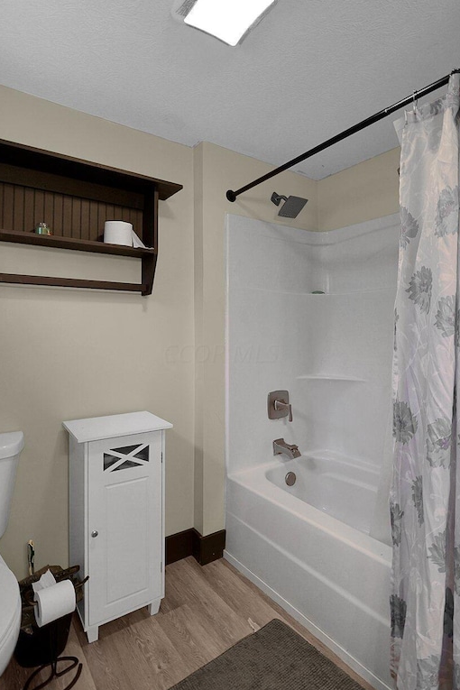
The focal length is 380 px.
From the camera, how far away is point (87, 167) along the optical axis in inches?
69.0

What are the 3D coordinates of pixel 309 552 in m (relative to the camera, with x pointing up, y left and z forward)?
(-0.94, -0.36, 1.74)

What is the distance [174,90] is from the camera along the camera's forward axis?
5.80 feet

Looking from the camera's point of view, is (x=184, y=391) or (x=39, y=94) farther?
(x=184, y=391)

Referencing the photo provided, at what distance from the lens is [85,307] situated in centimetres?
193

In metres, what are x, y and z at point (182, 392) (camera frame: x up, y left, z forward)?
(-0.28, 0.28, 2.26)

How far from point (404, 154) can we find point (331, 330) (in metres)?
1.54

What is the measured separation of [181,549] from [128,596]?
1.84 feet

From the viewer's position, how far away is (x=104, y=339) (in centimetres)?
198

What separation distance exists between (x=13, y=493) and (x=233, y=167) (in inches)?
83.6

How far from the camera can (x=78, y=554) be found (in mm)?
1739

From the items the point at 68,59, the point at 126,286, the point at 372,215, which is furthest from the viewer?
the point at 372,215

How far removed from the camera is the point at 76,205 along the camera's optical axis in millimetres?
1911

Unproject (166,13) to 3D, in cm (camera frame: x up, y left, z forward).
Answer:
(114, 22, 135)

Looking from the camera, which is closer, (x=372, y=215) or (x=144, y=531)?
(x=144, y=531)

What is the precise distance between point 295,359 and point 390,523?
136 cm

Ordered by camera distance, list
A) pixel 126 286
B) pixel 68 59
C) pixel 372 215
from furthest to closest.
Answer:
1. pixel 372 215
2. pixel 126 286
3. pixel 68 59

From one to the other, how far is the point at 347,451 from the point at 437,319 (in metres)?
1.73

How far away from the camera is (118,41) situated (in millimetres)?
1462

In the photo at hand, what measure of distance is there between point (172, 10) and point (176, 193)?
97 centimetres

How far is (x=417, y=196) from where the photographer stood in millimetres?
1315

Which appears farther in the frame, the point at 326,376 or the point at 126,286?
the point at 326,376

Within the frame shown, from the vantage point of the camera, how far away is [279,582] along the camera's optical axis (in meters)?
1.90
